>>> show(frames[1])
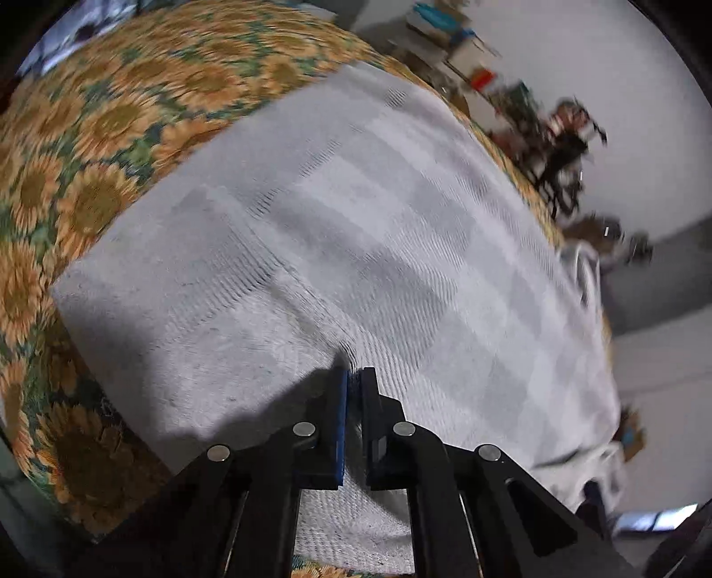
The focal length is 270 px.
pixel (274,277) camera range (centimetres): 13
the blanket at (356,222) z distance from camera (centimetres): 16
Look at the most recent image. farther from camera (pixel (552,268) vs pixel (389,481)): pixel (552,268)
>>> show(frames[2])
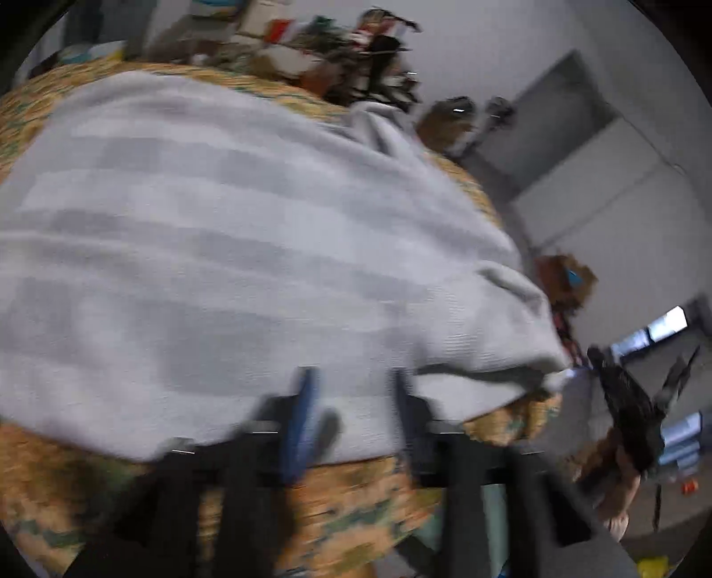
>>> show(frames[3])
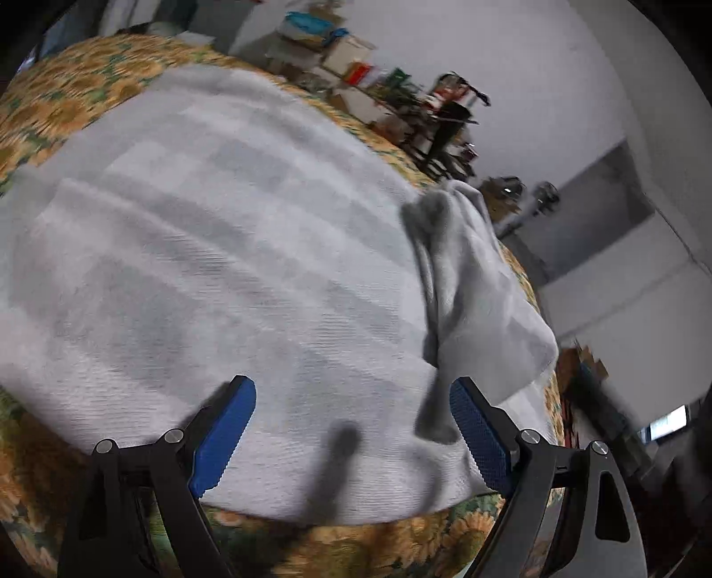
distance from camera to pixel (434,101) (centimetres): 144
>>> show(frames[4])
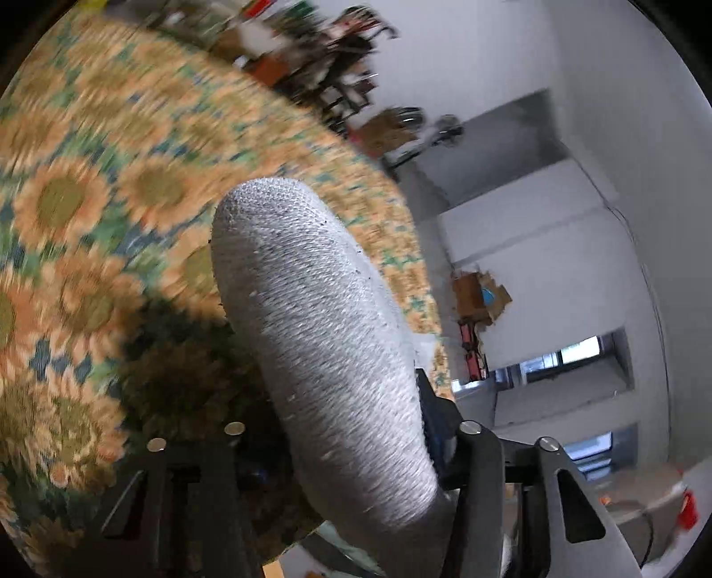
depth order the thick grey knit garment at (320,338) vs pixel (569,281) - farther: pixel (569,281)
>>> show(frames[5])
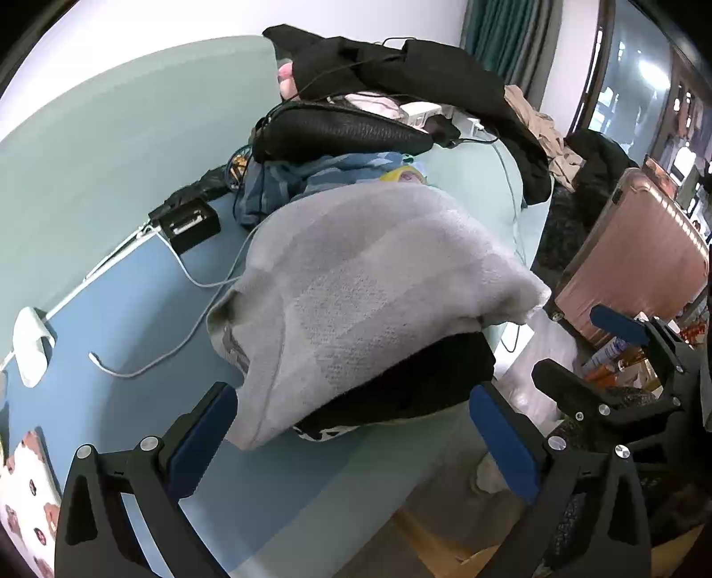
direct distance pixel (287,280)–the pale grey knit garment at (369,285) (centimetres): 7
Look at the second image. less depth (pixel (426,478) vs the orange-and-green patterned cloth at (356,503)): pixel (426,478)
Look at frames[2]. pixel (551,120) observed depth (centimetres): 209
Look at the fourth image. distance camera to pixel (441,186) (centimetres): 339
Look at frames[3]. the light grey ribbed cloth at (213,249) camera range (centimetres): 14
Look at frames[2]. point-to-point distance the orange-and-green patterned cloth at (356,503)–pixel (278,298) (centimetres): 14
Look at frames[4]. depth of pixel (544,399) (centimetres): 270
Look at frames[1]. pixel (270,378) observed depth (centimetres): 11
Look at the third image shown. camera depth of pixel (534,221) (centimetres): 271
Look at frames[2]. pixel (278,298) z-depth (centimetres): 16
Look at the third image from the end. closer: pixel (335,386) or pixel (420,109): pixel (335,386)
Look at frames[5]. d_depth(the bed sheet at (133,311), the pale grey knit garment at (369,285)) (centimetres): 13
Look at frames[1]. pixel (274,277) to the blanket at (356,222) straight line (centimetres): 6
